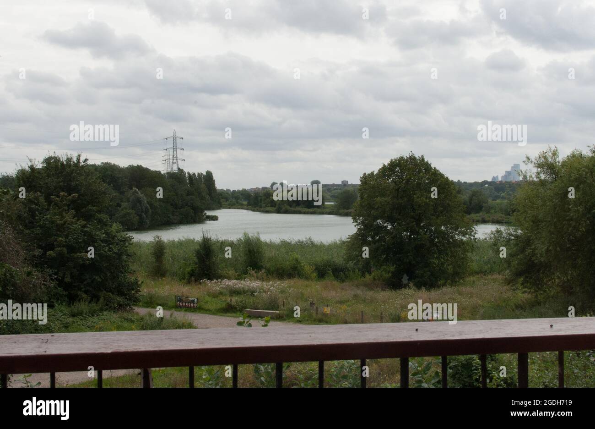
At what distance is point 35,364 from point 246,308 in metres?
19.3

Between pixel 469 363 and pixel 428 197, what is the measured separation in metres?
26.0

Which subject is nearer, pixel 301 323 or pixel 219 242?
pixel 301 323

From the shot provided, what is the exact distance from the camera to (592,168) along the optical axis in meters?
18.2

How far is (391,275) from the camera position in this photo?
1158 inches

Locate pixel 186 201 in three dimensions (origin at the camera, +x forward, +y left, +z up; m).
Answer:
(33.88, 7.38, 0.87)

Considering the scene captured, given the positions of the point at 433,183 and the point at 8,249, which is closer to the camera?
the point at 8,249

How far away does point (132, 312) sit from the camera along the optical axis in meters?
18.3

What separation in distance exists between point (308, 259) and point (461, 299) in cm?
1266

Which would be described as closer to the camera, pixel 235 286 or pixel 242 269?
pixel 235 286

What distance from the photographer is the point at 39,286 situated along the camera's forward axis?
14.6 metres

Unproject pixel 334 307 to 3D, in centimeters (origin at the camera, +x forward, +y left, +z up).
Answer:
(1961, -142, -357)

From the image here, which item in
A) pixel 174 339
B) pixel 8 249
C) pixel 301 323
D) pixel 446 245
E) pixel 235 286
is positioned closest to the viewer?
pixel 174 339

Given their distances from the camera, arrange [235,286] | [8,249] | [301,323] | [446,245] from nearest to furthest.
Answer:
[8,249]
[301,323]
[235,286]
[446,245]

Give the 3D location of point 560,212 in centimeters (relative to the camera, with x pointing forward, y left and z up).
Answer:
(1853, -956, 6)

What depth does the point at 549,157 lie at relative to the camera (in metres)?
25.0

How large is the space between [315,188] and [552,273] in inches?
980

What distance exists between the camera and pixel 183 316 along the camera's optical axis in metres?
17.4

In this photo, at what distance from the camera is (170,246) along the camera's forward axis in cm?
3294

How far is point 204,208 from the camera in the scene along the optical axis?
35.9m

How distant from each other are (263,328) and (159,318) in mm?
15200

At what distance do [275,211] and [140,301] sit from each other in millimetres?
39210

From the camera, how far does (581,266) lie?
18.3 metres
